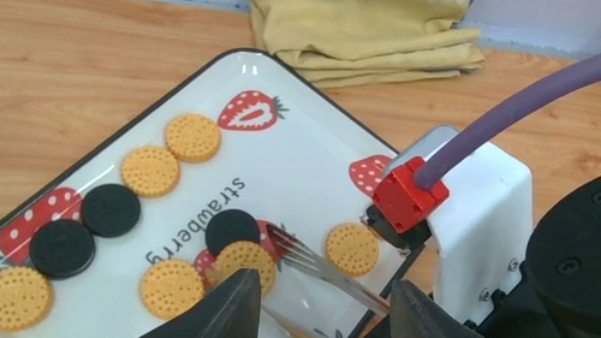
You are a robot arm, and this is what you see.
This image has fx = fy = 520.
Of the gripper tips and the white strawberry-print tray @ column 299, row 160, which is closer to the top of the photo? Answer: The white strawberry-print tray @ column 299, row 160 is closer to the top edge than the gripper tips.
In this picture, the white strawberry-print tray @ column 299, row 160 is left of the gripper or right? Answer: That's left.
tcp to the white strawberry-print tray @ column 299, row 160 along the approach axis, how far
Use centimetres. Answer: 27.4 cm ahead.
